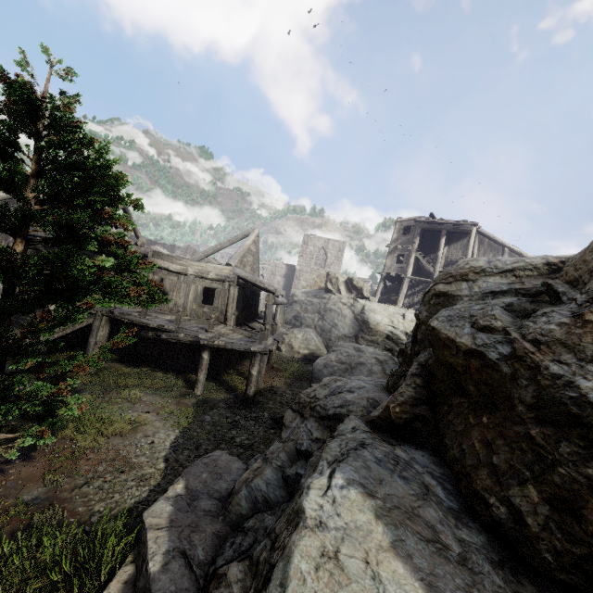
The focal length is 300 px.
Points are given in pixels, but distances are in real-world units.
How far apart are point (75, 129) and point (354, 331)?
20.6 meters

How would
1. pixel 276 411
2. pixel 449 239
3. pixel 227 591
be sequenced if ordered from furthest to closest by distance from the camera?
pixel 449 239 > pixel 276 411 > pixel 227 591

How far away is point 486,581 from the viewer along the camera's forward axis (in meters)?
2.68

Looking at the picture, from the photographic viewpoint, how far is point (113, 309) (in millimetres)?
13023

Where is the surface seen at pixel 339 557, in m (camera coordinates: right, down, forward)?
(0.40, 2.40, 2.73)

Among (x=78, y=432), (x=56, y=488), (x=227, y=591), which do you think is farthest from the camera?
(x=78, y=432)

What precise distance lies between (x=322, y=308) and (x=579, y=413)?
23.4 meters

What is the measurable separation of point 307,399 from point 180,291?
397 inches

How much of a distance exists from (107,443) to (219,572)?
20.0 ft

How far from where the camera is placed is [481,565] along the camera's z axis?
278 centimetres

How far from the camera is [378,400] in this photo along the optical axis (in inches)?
266

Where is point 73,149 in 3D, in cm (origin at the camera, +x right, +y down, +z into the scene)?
(-370, -244, 492)

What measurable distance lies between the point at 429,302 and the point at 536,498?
330cm

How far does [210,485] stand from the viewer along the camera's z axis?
20.8 ft

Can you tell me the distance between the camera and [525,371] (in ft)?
9.98

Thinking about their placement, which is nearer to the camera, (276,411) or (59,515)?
(59,515)

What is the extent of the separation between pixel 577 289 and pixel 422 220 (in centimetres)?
2644

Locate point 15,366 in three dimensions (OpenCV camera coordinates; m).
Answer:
(-4.54, 1.13, 4.79)

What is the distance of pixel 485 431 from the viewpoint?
3.42 meters

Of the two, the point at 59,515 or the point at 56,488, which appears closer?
the point at 59,515

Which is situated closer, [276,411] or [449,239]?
[276,411]

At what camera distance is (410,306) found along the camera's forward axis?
95.6 ft

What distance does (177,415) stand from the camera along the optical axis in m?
10.4
